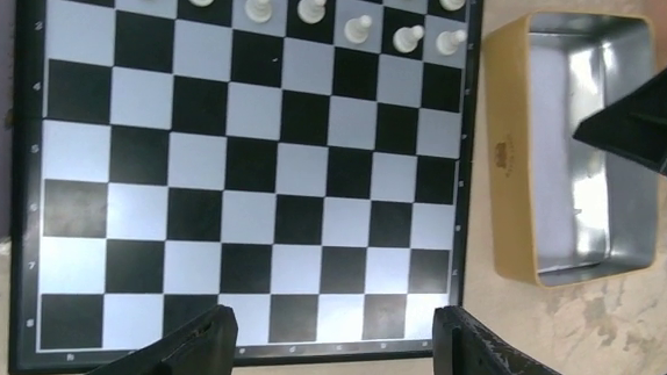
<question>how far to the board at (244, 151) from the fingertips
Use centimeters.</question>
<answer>18.3 centimetres.</answer>
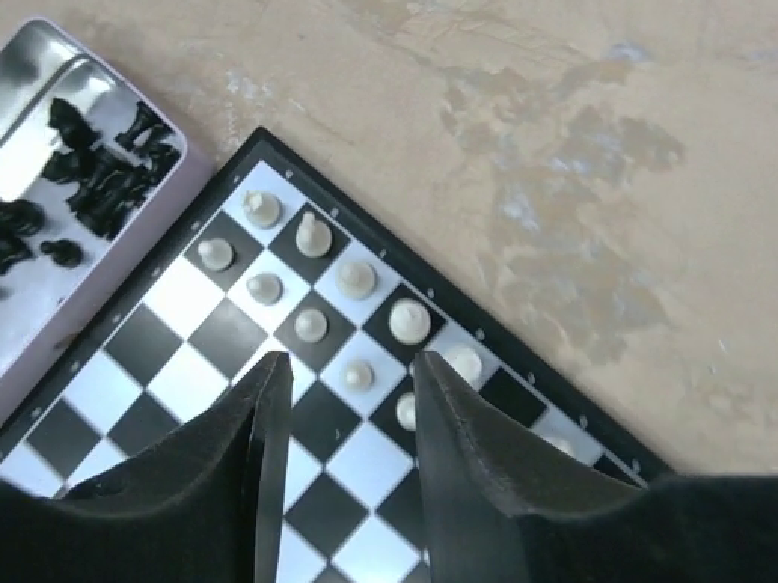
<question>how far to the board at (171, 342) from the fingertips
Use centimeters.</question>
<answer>20.7 centimetres.</answer>
